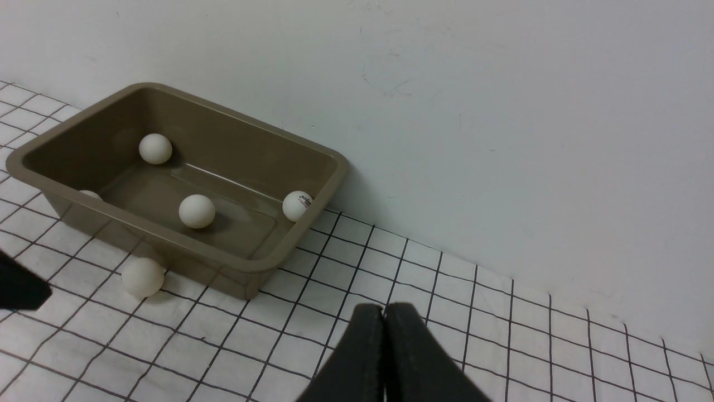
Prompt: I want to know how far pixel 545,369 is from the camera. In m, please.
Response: 0.560 m

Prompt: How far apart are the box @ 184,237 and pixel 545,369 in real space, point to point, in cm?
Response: 40.6 cm

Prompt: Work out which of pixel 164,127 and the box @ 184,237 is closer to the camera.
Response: the box @ 184,237

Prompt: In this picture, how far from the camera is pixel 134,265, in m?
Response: 0.528 m

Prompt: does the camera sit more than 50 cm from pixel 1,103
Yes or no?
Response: yes

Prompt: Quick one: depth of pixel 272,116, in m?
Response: 0.629 m

